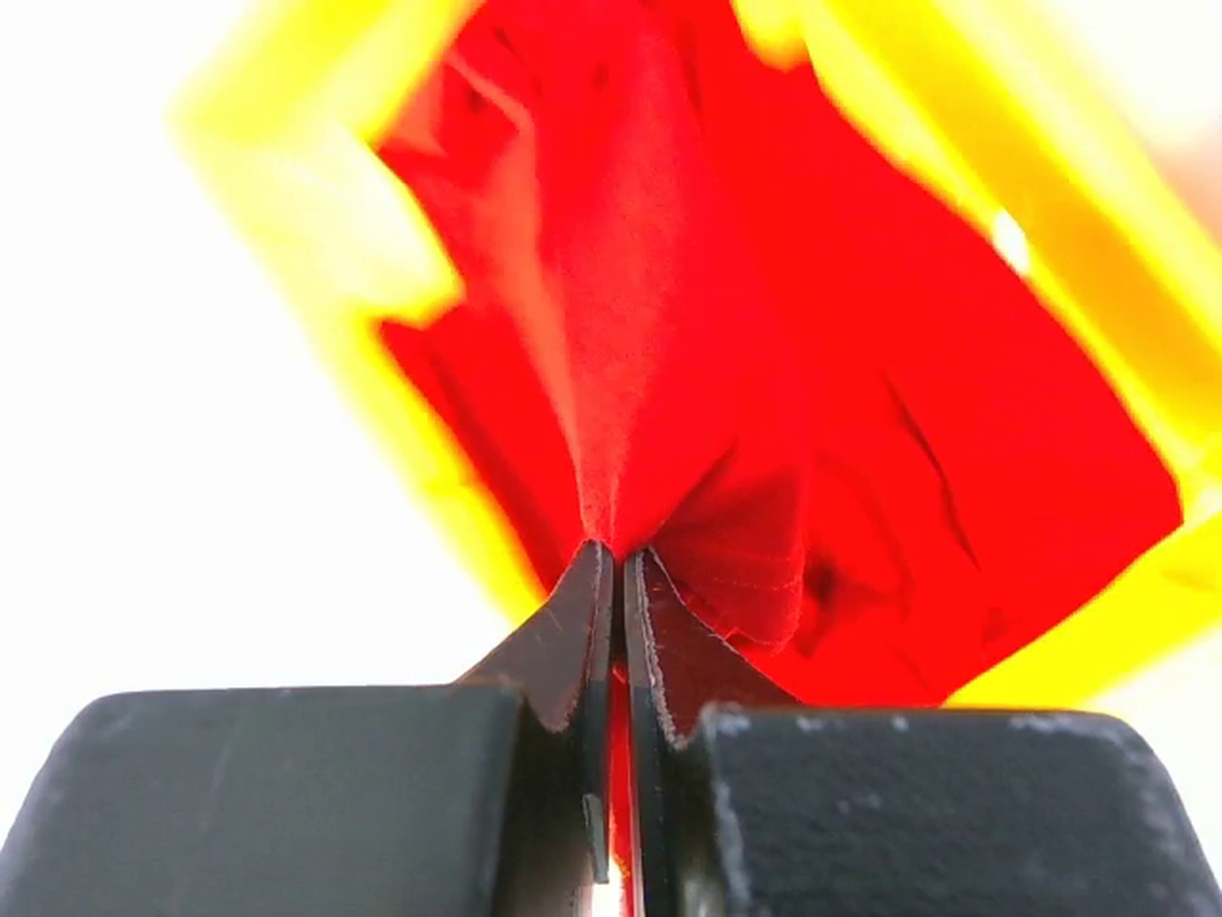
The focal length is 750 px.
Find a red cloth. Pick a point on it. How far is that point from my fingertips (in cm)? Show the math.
Where the fingertips would meet: pixel (619, 561), depth ≈ 14.9 cm
Red cloth: pixel (846, 419), depth ≈ 26.6 cm
Forward = object depth − fingertip depth = 26.6 − 14.9 = 11.7 cm
Right of the fingertips ≈ 8.0 cm
Down from the fingertips ≈ -3.6 cm
Distance = √(forward² + right² + down²) = √(11.7² + 8.0² + (-3.6)²) = 14.6 cm
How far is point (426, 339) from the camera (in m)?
0.300
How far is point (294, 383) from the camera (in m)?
0.343
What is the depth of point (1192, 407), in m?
0.244
